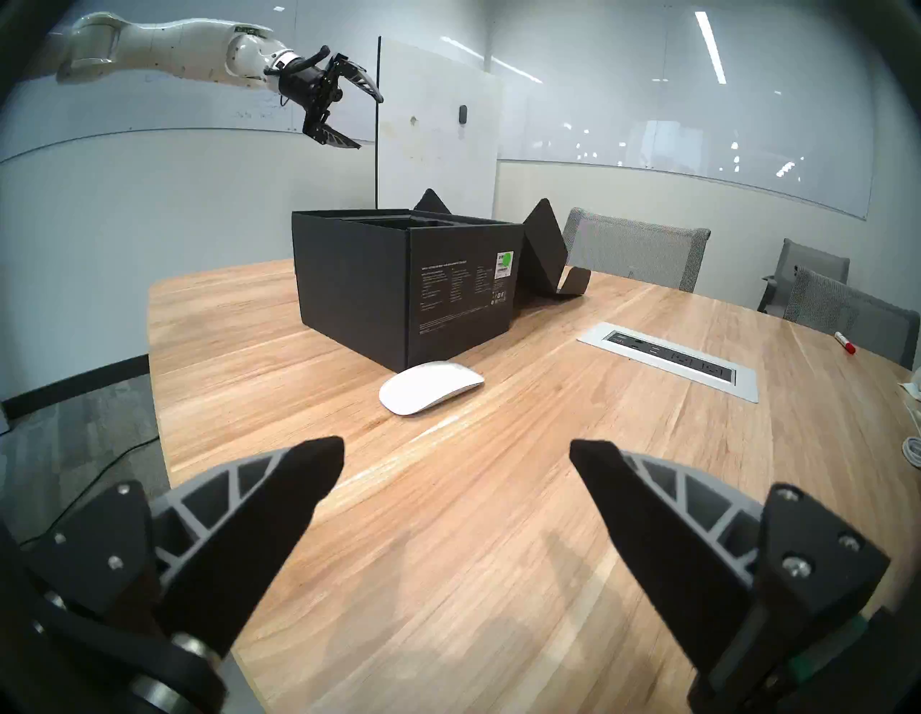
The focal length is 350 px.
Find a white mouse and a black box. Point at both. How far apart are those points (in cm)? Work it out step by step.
White mouse: at (414, 390), depth ≈ 32.7 cm
Black box: at (411, 288), depth ≈ 33.3 cm
Offset across the image ≈ 9.7 cm
Depth offset = 33.3 − 32.7 = 0.6 cm
Straight-line distance = √(offset across the image² + depth offset²) = √(9.7² + 0.6²) = 9.7 cm
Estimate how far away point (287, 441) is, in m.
0.27
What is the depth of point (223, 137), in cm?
164.0
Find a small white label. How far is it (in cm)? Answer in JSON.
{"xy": [503, 261], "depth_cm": 44.5}
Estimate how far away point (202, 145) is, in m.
1.58
